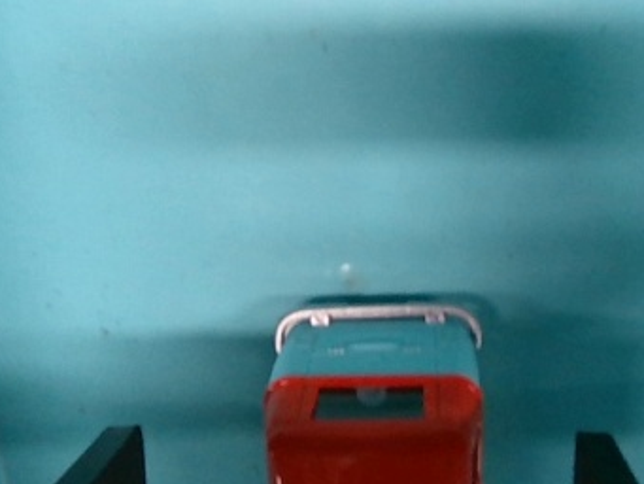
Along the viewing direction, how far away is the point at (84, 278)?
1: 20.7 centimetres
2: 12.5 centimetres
1
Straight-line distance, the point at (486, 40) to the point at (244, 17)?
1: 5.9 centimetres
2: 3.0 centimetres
1
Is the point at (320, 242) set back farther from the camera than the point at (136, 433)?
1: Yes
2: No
1
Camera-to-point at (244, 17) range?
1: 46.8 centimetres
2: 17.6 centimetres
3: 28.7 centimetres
2
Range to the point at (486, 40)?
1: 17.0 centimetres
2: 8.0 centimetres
1
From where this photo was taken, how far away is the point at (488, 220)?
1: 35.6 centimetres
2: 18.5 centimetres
2
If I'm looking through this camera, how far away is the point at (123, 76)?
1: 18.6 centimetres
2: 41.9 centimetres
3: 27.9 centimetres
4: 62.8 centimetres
1
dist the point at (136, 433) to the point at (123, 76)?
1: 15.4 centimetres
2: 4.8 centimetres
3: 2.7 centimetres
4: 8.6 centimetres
4
